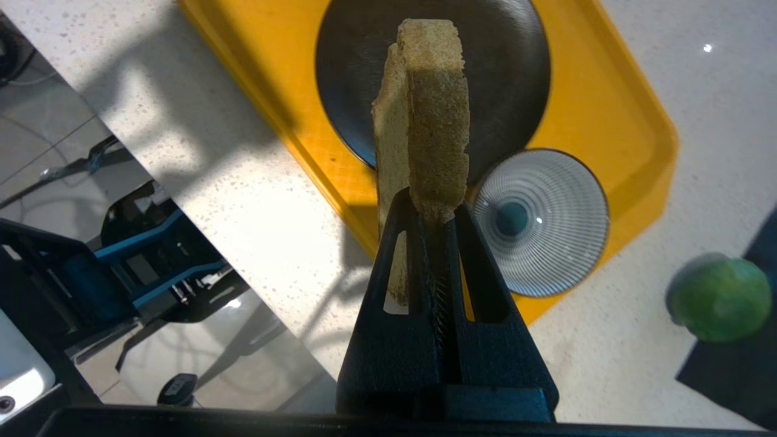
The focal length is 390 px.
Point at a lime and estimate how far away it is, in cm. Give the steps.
Position in the image: (719, 297)
Edges: (694, 335), (746, 260)
Apparent size = sqrt((746 - 694)**2 + (335 - 260)**2) = 91 px
True size ~ 8.1 cm
Depth = focal length * true size / apparent size = 390 * 8.1 / 91 = 34.7 cm
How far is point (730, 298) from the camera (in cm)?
33.8
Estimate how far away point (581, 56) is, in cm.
35.3
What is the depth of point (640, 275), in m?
0.372
